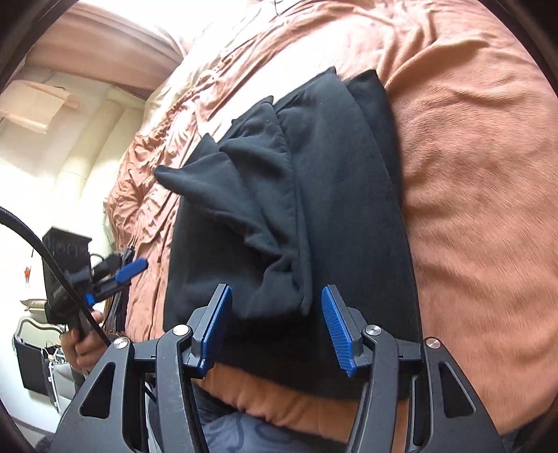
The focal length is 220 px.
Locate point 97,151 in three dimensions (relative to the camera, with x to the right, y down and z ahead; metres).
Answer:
(-1.330, -0.632, 1.153)

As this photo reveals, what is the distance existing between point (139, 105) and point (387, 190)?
2.052 metres

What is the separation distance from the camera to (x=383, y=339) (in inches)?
2.77

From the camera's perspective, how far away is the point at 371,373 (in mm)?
57

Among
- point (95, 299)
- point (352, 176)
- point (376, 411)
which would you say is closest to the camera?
point (376, 411)

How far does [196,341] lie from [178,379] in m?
0.020

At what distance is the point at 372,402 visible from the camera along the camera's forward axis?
0.045m

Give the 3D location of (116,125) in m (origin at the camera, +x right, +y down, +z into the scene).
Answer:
(-1.322, -0.916, 1.307)

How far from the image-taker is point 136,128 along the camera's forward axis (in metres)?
1.413

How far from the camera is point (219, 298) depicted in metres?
0.103

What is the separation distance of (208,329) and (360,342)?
5.7 centimetres

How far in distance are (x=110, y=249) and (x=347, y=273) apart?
1391mm

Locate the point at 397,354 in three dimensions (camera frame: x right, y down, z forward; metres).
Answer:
(0.041, 0.040, 0.062)

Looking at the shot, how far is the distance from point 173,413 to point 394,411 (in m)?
0.058

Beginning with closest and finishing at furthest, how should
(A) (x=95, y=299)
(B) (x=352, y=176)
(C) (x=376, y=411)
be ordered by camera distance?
(C) (x=376, y=411) → (B) (x=352, y=176) → (A) (x=95, y=299)

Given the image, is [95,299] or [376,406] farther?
[95,299]

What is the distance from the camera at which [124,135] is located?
52.37 inches

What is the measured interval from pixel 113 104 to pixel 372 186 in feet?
7.069

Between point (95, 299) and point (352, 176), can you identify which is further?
point (95, 299)

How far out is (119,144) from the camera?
1.291 meters

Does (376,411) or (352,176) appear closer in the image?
(376,411)

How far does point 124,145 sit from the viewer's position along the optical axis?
1.314m

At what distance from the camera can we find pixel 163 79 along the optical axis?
1.211 metres
